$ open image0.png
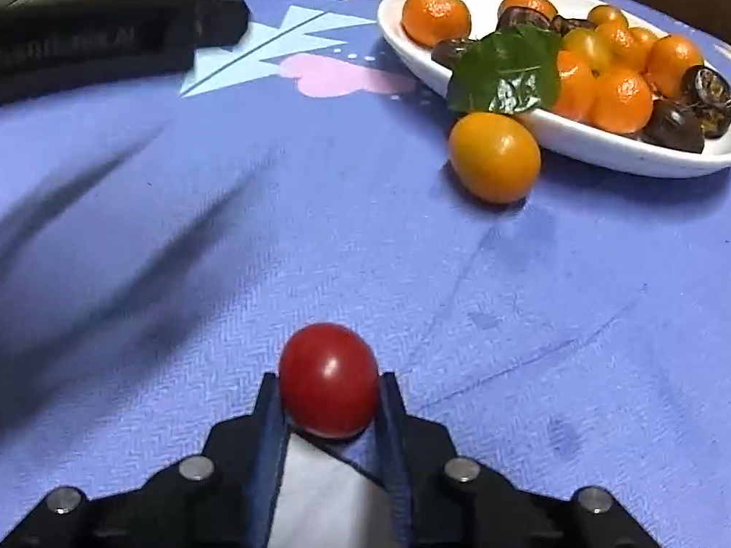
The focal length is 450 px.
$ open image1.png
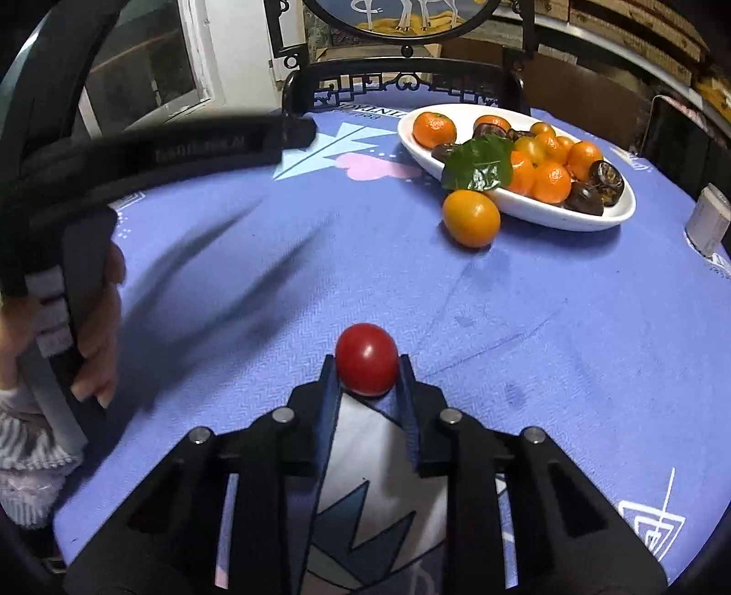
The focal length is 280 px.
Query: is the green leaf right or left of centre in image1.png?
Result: right
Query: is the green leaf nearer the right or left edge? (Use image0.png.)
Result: right
